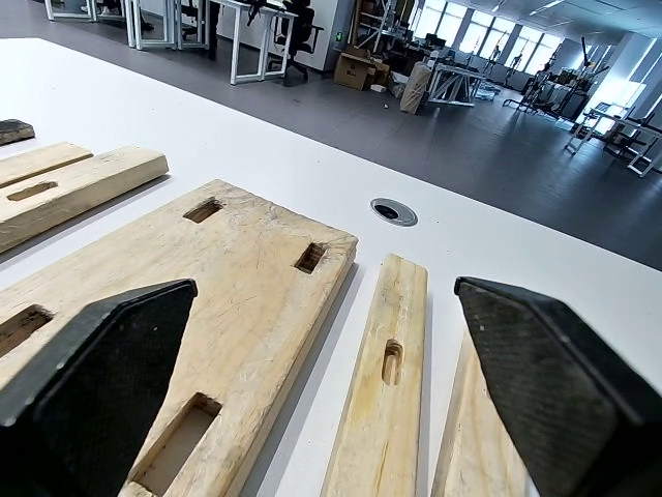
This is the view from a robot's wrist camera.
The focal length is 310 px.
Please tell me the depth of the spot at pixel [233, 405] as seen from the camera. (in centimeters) 13.1 cm.
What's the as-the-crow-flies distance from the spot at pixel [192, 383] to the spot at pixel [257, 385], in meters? 0.027 m.
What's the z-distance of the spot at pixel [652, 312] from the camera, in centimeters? 33.1 cm.
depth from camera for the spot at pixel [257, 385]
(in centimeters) 13.9 cm.
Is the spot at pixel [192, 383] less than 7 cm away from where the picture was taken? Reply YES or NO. NO.
